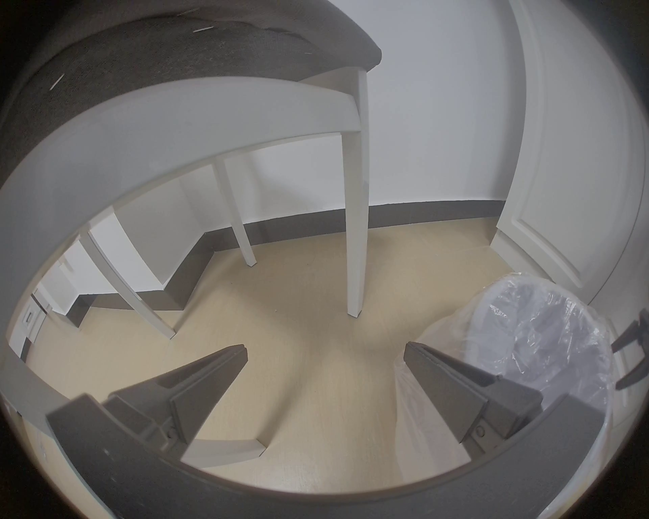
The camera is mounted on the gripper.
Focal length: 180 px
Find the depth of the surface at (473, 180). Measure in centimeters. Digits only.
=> 53.9
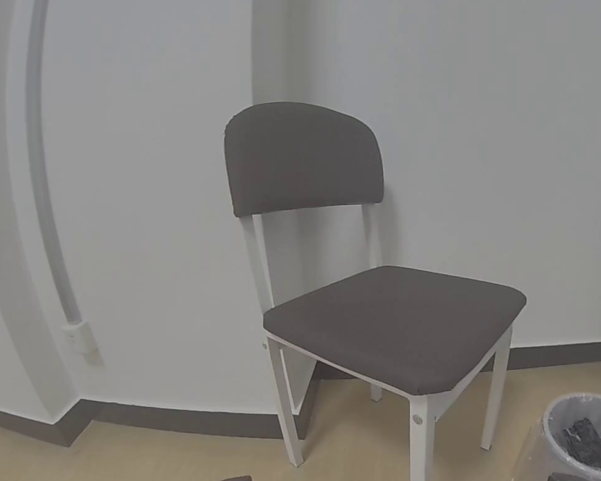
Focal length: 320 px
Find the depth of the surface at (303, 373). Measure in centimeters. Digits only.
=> 84.4
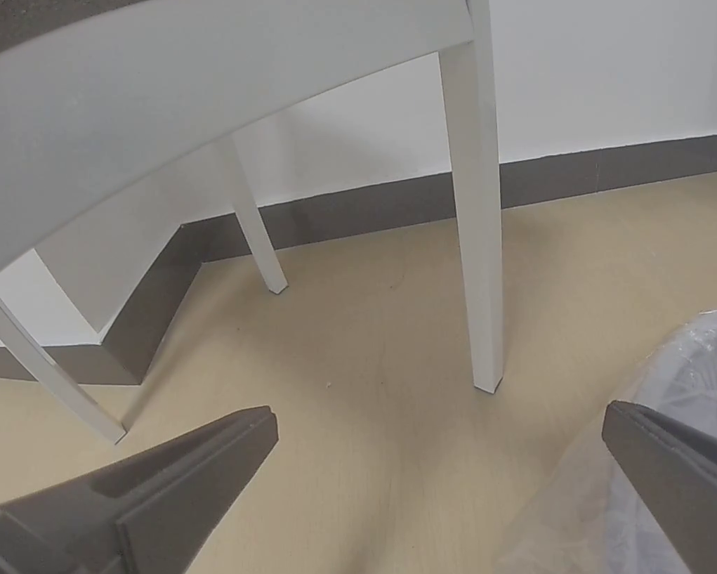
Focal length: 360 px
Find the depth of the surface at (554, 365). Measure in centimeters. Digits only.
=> 37.2
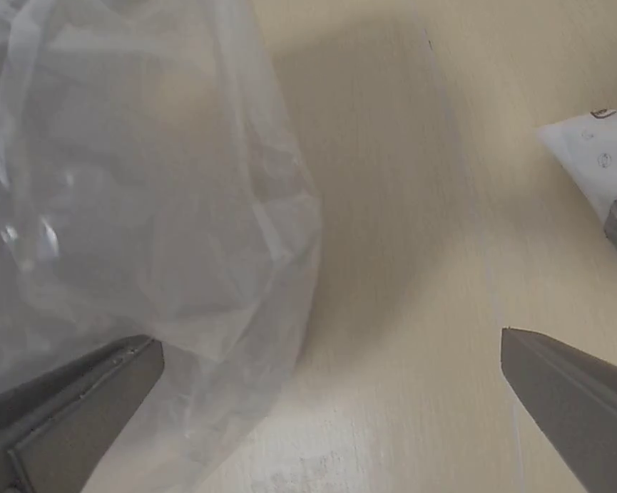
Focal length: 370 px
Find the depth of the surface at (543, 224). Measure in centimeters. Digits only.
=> 21.9
